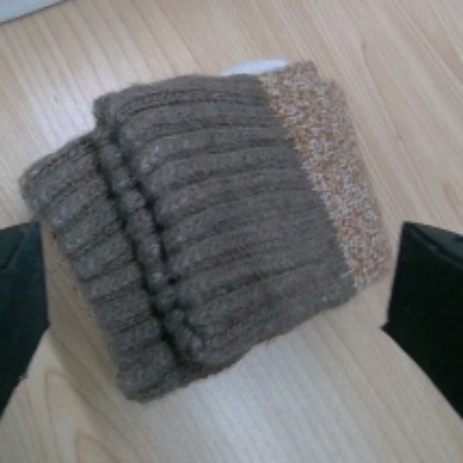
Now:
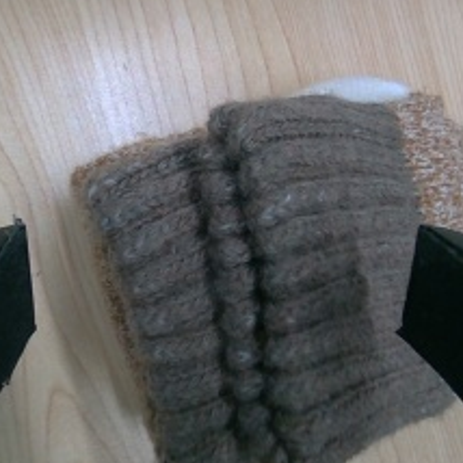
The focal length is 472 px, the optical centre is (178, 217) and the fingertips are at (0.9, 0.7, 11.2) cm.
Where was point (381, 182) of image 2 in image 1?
[247, 130]
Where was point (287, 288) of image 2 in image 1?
[172, 215]
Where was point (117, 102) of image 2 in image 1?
[55, 128]
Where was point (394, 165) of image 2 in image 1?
[261, 116]
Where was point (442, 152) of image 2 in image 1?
[307, 101]
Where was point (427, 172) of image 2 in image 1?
[296, 118]
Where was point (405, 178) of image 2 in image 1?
[274, 125]
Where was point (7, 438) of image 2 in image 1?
[16, 420]
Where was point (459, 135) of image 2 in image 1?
[327, 86]
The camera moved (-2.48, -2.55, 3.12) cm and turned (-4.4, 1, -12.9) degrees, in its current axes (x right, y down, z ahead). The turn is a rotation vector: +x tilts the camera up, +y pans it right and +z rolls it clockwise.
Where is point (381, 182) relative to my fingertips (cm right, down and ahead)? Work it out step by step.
Match in image 1: (247, 130)
Lens distortion: small
Without the rotation = (247, 130) rotated by (4.4, -1, 12.9) degrees = (262, 110)
Disparity in x = 262 − 381 = -119 px
Pixels from centre = 262 − 178 = 84 px
Depth = (focal length × move right − pixels from centre × move ahead) / disparity = (472 × (-2.48) − 84 × 3.12) / (-119) = (-1170.56 − 262.08) / (-119) = -1432.64 / (-119) = 12.0 cm
Right of the camera = (x − centre x) × depth / focal length = (381 − 178) × 12.0 / 472 = 5.2 cm
Down from the camera = (y − centre y) × depth / focal length = (182 − 217) × 12.0 / 472 = -0.9 cm
From the fingertips = (right, down, depth) − fingertips = (5.2, -0.9, 12.0) − (0.9, 0.7, 11.2) = (4.3, -1.6, 0.8) cm
Would closing now pinch that exact spot? maybe
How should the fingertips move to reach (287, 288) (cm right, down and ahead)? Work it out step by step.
Match in image 1: (172, 215)
Lens distortion: small
Without the rotation = (172, 215) rotated by (4.4, -1, 12.9) degrees = (168, 177)
Disparity in x = 168 − 287 = -119 px
Pixels from centre = 168 − 178 = -10 px
Depth = (focal length × move right − pixels from centre × move ahead) / disparity = (472 × (-2.48) − (-10) × 3.12) / (-119) = (-1170.56 − (-31.2)) / (-119) = -1139.36 / (-119) = 9.6 cm
Right of the camera = (x − centre x) × depth / focal length = (287 − 178) × 9.6 / 472 = 2.2 cm
Down from the camera = (y − centre y) × depth / focal length = (288 − 217) × 9.6 / 472 = 1.4 cm
From the fingertips = (right, down, depth) − fingertips = (2.2, 1.4, 9.6) − (0.9, 0.7, 11.2) = (1.3, 0.7, -1.6) cm
Would closing now pinch that exact spot? yes
